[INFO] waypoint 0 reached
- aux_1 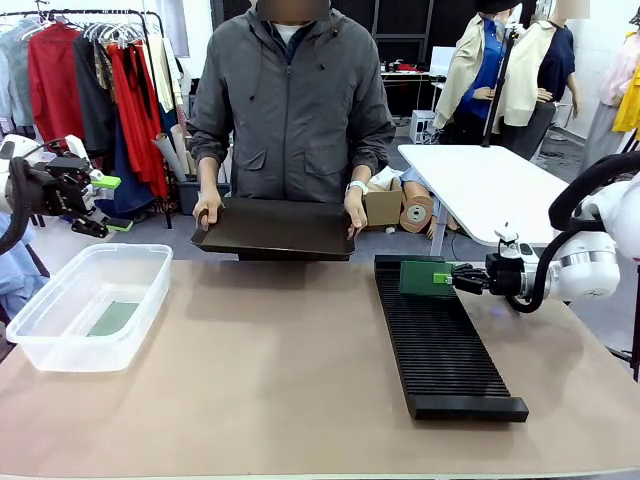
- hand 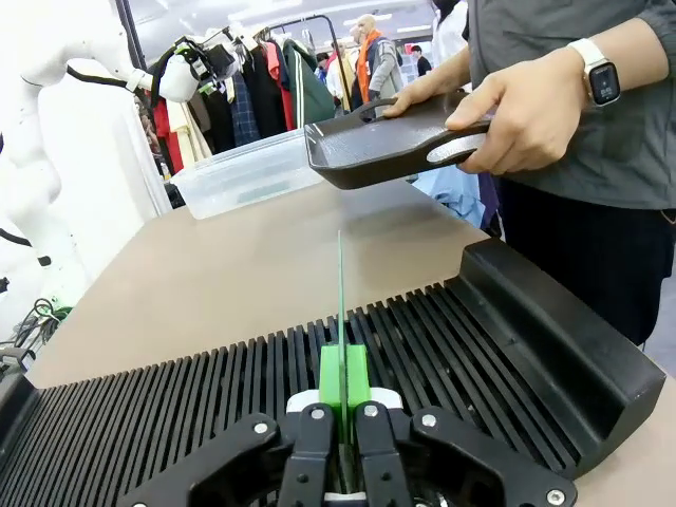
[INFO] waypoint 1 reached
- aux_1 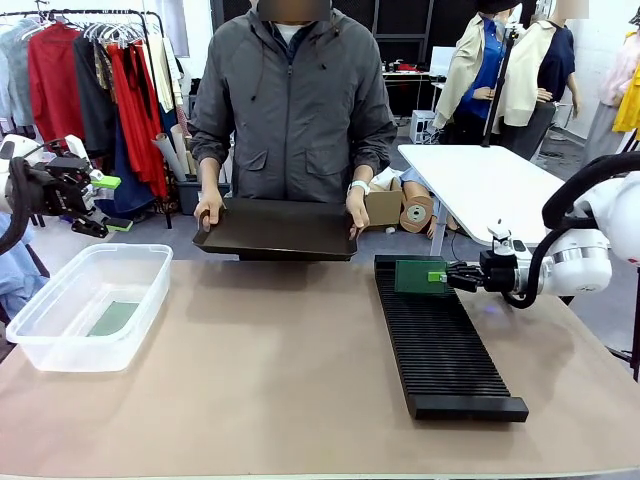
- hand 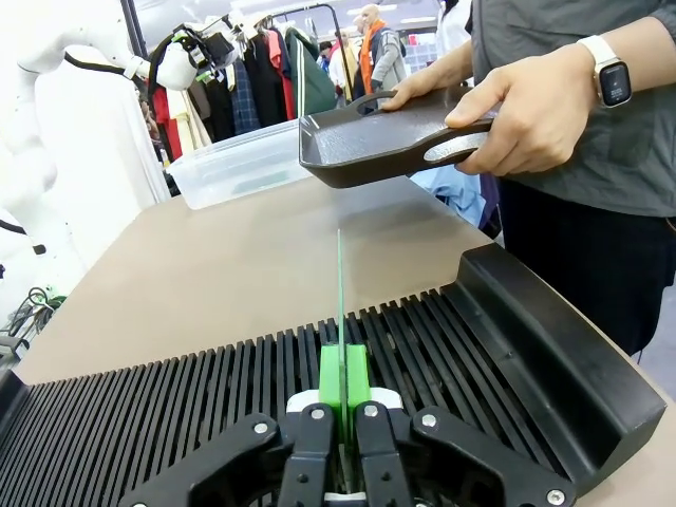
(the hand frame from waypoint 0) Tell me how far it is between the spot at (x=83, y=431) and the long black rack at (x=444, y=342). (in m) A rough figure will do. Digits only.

0.27

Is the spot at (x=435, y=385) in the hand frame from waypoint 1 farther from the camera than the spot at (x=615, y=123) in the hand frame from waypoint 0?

no

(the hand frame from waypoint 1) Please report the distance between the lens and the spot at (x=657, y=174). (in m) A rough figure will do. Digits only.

0.29

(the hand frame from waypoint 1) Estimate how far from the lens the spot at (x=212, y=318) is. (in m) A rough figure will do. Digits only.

0.35

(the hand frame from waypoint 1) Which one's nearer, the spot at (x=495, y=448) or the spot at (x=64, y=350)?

spot at (x=495, y=448)

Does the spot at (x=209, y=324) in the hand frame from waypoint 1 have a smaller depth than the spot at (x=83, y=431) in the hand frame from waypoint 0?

no

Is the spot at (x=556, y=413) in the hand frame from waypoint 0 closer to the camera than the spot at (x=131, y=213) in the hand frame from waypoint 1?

yes

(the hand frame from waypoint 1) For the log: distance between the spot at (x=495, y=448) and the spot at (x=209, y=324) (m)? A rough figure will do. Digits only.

0.29

